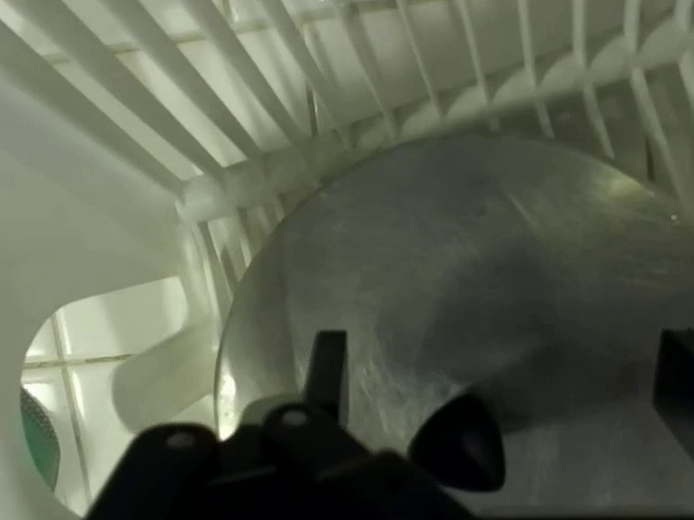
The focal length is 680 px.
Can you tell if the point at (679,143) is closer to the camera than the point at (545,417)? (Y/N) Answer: N.
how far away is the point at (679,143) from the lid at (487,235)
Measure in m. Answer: Approximately 0.082 m.
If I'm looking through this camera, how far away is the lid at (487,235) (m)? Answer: Approximately 0.170 m.
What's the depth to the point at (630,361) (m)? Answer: Approximately 0.162 m.
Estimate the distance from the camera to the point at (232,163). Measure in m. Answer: Approximately 0.225 m.
